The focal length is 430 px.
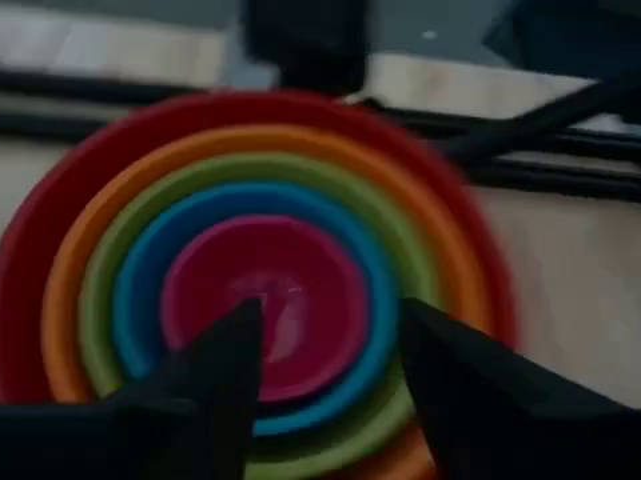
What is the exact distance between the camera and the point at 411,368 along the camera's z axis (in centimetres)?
9.8

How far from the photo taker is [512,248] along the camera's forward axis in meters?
0.36

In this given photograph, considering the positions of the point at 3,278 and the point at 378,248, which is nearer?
the point at 3,278

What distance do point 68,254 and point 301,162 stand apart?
0.13m

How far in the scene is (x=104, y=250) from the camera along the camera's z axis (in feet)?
0.70

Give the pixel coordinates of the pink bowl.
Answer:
(266,300)

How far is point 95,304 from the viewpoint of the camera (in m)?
0.20

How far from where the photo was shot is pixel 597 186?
1.293 ft

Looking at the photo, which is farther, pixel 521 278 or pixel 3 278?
pixel 521 278

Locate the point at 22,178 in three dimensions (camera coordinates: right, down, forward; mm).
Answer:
(-235, -49, 329)

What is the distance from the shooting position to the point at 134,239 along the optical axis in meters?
0.23

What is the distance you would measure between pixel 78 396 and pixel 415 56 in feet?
1.44

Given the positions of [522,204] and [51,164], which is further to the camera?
[522,204]

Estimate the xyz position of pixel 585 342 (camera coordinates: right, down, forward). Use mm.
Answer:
(195, 75, 323)

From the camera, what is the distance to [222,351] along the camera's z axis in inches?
2.87

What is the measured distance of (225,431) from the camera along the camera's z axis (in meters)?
0.07

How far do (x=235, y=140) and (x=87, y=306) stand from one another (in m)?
0.12

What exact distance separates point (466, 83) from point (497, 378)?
44.1 cm
